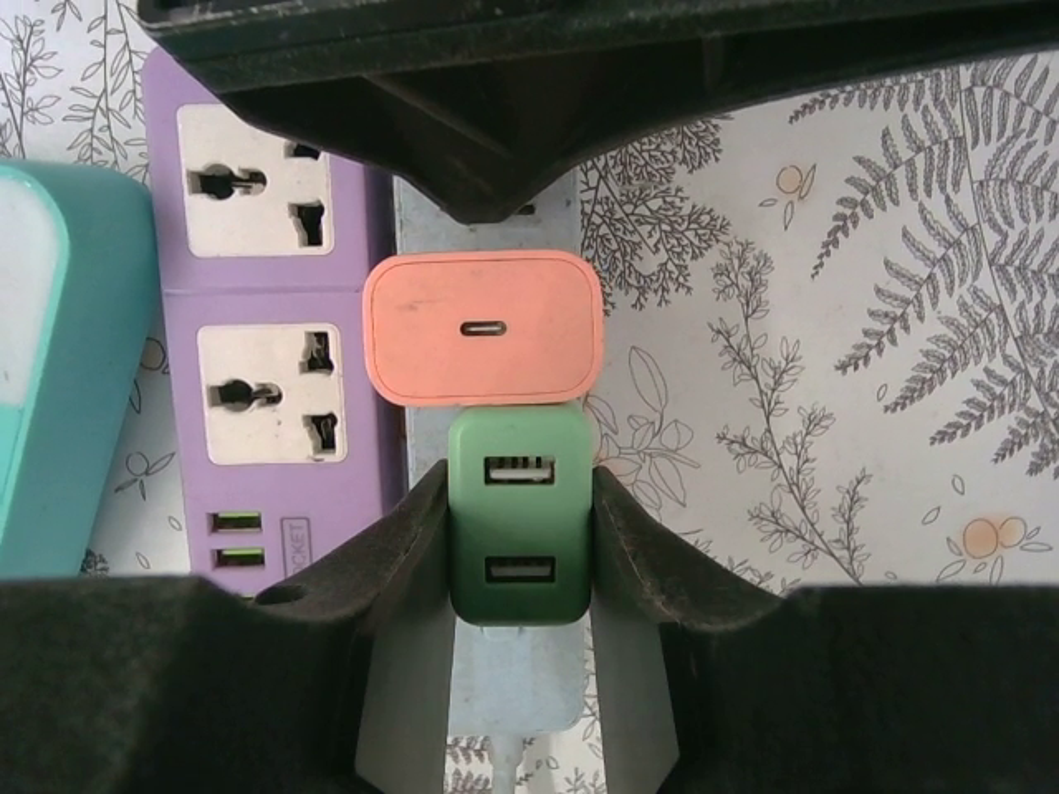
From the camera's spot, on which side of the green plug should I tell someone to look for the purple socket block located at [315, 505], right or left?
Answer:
left
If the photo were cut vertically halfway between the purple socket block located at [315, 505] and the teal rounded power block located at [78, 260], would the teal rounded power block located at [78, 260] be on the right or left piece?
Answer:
left
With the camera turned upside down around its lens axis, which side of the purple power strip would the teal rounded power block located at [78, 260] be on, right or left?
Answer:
right
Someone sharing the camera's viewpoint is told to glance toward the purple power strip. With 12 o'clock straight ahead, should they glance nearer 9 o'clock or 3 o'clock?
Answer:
9 o'clock
